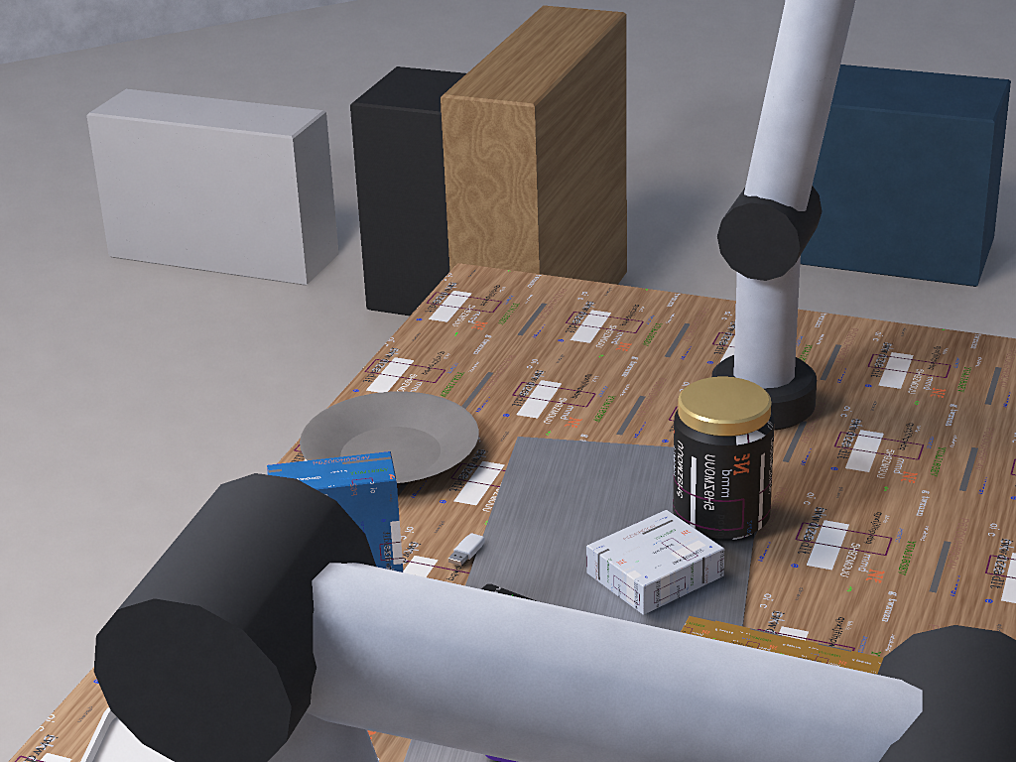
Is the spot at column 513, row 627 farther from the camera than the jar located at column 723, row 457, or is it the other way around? Probably the jar located at column 723, row 457.
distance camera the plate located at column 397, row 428 The plate located at column 397, row 428 sits about 167 cm away.
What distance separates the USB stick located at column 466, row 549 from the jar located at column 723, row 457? About 22 cm, straight-line.
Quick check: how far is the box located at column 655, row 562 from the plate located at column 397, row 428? About 34 cm, straight-line.
